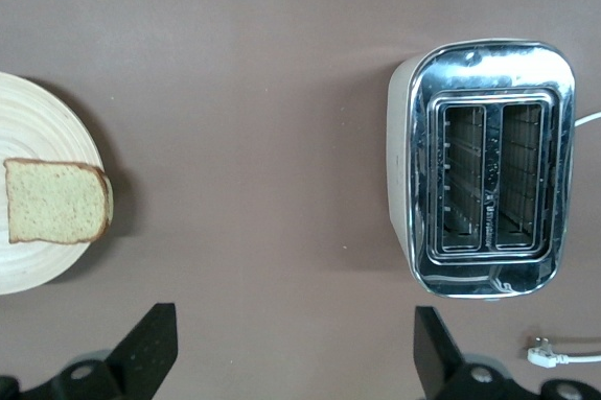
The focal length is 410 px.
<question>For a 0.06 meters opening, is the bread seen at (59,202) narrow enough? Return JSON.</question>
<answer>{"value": false}</answer>
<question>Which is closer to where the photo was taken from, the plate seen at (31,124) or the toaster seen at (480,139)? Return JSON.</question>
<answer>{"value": "toaster"}</answer>
